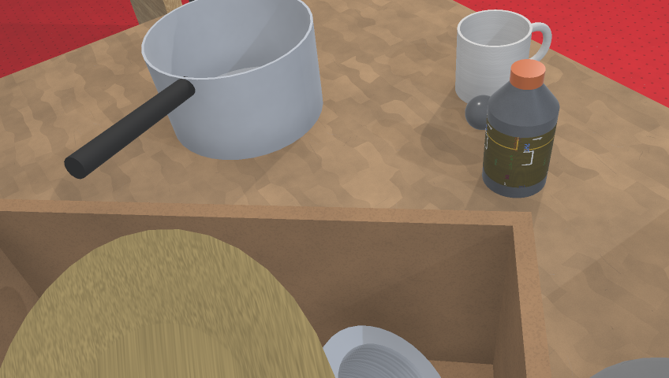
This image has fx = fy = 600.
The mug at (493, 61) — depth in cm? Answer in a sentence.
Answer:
I'd estimate 67.2 centimeters.
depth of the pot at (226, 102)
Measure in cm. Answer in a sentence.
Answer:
That's 64.2 centimeters.
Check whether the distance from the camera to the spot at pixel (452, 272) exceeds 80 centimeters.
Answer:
Nope.
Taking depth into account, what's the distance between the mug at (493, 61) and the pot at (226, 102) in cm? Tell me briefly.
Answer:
Approximately 30.0 centimeters.
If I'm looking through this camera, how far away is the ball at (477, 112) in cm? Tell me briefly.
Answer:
Close to 66.5 centimeters.
